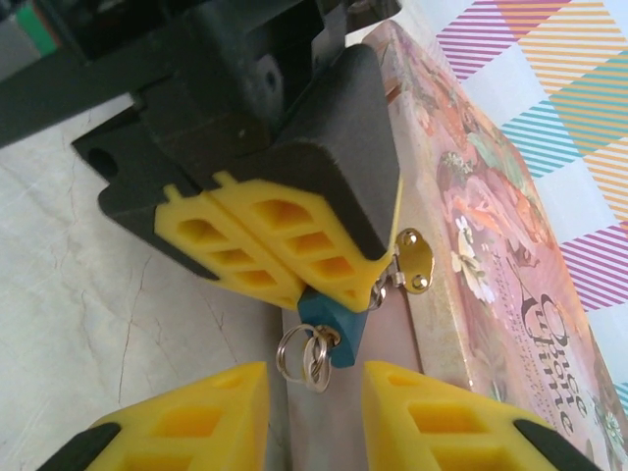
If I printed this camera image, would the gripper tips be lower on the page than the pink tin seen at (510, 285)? Yes.
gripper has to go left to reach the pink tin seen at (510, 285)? No
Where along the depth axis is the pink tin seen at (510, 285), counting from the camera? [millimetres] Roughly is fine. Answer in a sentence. The pink tin seen at (510, 285) sits about 165mm away.
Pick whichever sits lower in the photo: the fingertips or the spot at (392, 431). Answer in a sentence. In the photo, the spot at (392, 431) appears lower than the fingertips.
